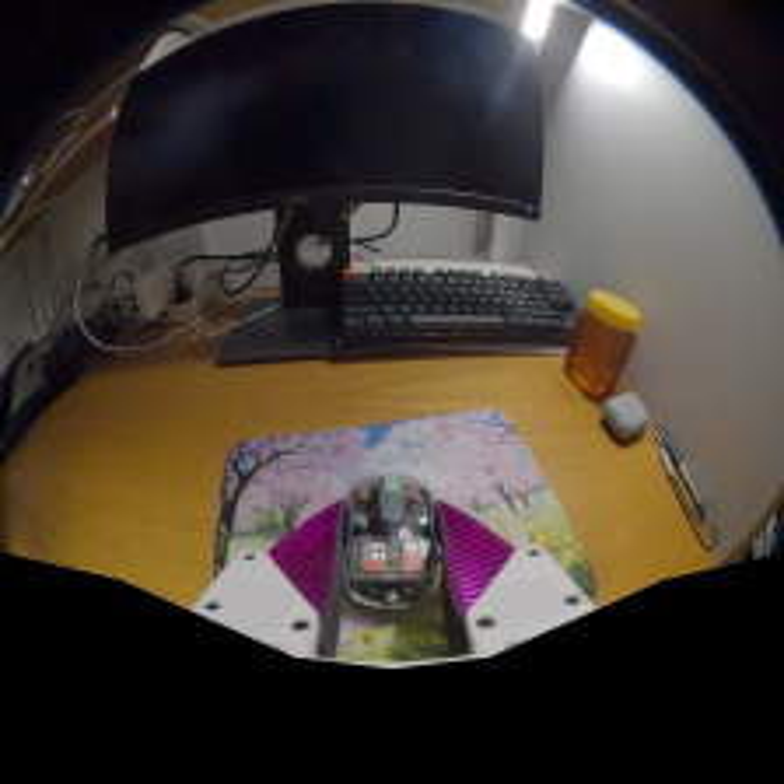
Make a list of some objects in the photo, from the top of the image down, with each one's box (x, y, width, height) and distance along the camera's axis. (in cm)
1. white power adapter: [133, 262, 42, 56]; 38.6 cm
2. white power adapter: [178, 262, 28, 36]; 44.5 cm
3. black keyboard: [340, 270, 238, 80]; 34.3 cm
4. orange bottle: [564, 290, 76, 109]; 28.6 cm
5. floral mouse pad: [217, 410, 381, 252]; 24.8 cm

